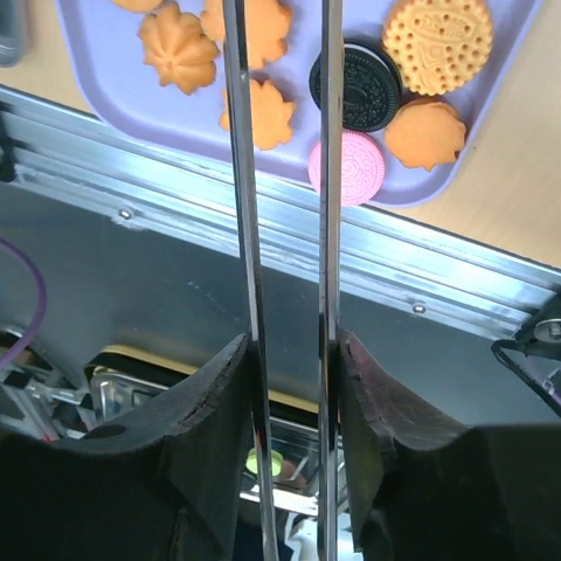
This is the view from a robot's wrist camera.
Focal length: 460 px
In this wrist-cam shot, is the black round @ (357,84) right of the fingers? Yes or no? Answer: yes
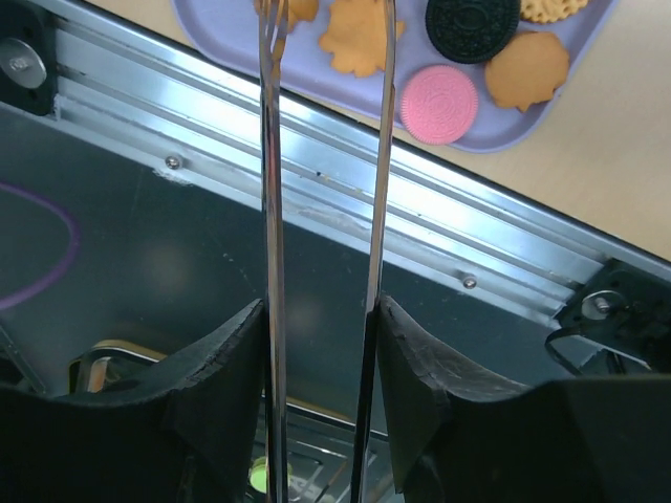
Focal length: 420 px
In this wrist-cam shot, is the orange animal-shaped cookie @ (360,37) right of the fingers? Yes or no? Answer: yes
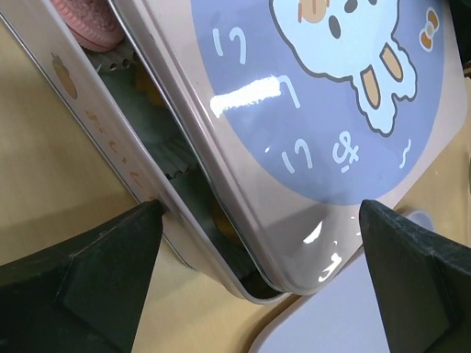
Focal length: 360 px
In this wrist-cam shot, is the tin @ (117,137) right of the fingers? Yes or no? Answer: no
